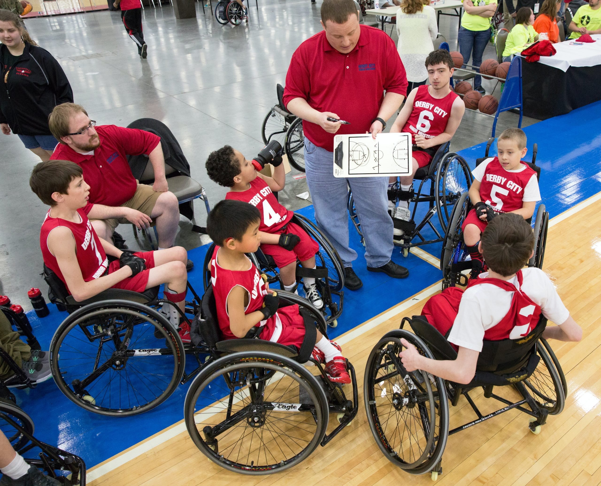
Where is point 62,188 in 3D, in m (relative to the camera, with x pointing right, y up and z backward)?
(-1.06, 0.24, -1.96)

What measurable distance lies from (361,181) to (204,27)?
35.9 feet

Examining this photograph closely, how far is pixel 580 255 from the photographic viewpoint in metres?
3.07

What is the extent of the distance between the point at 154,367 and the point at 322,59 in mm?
1908

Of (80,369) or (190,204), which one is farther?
(190,204)

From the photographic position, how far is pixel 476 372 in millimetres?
1663

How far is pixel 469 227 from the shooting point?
250 cm

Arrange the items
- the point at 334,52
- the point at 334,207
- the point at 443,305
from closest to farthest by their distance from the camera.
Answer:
1. the point at 443,305
2. the point at 334,52
3. the point at 334,207

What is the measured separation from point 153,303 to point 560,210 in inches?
128

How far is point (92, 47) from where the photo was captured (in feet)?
32.3

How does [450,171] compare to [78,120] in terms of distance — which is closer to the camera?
[78,120]

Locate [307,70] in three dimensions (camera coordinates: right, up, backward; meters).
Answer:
(0.04, 0.92, -2.35)

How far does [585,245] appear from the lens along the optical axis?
3.16m

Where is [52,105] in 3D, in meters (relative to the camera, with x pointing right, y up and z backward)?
(-1.90, 1.05, -3.38)

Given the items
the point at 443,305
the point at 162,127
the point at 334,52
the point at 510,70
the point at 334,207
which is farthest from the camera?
the point at 510,70

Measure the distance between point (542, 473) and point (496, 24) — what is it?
8.61 metres

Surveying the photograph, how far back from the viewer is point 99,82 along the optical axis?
24.0ft

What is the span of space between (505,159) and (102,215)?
2.35 m

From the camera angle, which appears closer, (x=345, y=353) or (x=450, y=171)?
(x=345, y=353)

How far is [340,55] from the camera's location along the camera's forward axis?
2287 millimetres

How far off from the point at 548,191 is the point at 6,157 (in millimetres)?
5704

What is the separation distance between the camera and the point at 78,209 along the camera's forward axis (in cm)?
226

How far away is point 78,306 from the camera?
2.18 metres
